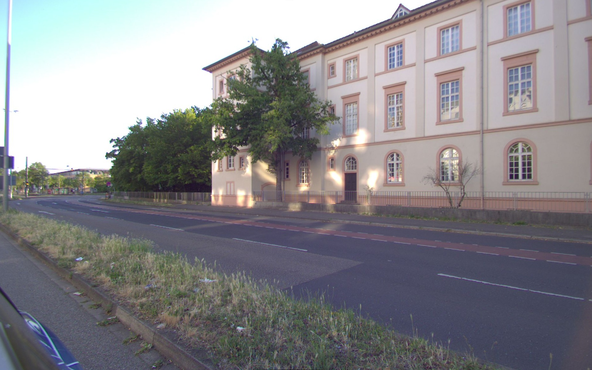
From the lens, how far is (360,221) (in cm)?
1535

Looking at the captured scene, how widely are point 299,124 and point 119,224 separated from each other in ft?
45.2

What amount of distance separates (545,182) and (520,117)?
360 centimetres

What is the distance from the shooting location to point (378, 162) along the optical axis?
22.1 metres

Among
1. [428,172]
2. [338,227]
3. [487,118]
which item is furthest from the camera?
[428,172]

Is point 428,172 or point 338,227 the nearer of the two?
point 338,227

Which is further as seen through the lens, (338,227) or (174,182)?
(174,182)

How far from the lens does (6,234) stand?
10372 millimetres

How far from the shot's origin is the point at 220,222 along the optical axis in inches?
612

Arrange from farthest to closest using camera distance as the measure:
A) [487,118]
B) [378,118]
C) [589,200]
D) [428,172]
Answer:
[378,118], [428,172], [487,118], [589,200]

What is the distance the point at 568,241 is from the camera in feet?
31.3

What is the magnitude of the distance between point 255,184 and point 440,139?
46.1 feet

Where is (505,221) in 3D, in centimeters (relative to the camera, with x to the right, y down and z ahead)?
(941, 159, 1353)

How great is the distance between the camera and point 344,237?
10.2 metres

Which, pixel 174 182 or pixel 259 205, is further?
pixel 174 182

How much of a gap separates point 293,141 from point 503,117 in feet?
43.5

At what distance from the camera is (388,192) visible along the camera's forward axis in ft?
70.7

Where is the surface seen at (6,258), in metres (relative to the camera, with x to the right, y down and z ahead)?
(-6.31, 1.60, 6.81)

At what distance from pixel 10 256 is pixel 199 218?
11256mm

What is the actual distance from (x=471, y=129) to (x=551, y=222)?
7.36 m

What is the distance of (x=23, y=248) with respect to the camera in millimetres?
7929

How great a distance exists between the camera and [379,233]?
38.2 ft

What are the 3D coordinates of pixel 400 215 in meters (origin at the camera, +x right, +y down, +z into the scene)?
(5.88, 1.66, 16.59)
